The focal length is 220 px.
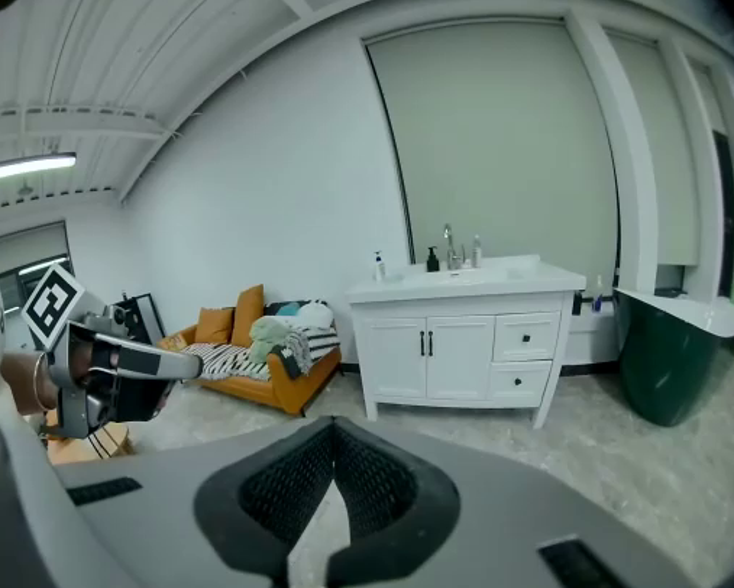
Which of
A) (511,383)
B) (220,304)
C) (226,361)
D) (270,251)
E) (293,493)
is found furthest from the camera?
(220,304)

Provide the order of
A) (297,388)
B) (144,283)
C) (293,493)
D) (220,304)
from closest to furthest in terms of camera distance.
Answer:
(293,493)
(297,388)
(220,304)
(144,283)

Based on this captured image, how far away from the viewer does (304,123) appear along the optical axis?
1.31 m

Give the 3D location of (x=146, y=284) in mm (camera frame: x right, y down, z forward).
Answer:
(-3522, -217, 2502)

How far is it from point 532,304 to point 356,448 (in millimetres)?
983

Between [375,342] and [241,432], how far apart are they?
1.09 meters

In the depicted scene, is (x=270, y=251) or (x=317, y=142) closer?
(x=317, y=142)

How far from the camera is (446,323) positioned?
0.93m

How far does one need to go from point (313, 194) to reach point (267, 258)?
0.65m

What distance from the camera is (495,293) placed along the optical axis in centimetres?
79.8

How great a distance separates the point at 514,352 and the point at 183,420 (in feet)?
7.36

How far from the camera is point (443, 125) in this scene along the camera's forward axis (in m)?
1.22

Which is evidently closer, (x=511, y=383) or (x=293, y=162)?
(x=511, y=383)

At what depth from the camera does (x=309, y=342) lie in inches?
47.97

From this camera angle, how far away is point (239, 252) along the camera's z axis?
1.75 meters

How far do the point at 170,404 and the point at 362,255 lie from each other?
85.31 inches

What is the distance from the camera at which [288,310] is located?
61.24 inches

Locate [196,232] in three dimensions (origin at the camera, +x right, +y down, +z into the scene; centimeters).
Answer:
(-177.4, -68.5, 185.8)

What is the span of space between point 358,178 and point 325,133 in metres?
0.42

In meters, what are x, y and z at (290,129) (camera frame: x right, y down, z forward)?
(-0.530, -1.230, 1.351)

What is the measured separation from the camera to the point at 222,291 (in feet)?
6.36

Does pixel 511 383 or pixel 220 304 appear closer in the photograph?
pixel 511 383

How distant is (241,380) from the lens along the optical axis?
115.5cm
